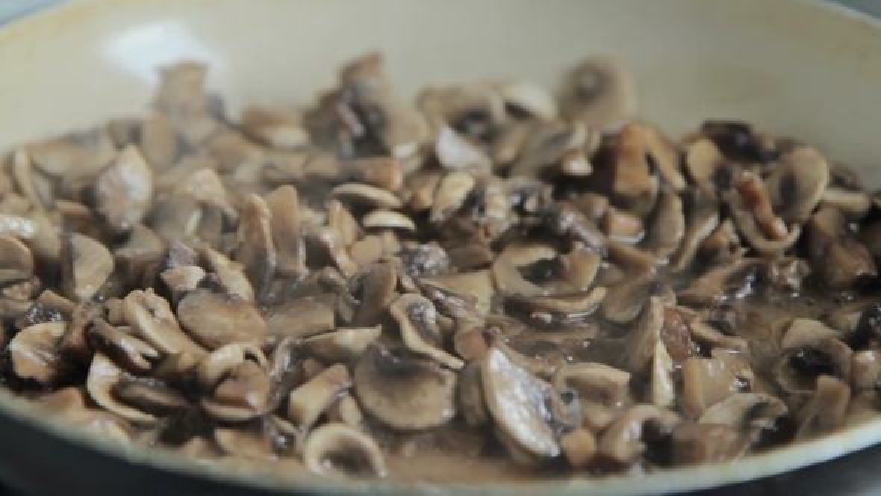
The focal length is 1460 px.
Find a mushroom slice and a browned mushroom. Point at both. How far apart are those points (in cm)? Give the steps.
Mushroom slice: pixel (526, 407), depth ≈ 38.9 cm
Browned mushroom: pixel (403, 390), depth ≈ 39.6 cm
Difference in the image plane ≈ 3.3 cm
Depth difference = 39.6 − 38.9 = 0.7 cm
Distance = √(difference in the image plane² + depth difference²) = √(3.3² + 0.7²) = 3.4 cm
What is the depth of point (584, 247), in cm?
49.3
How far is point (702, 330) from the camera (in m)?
0.441
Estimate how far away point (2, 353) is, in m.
0.425
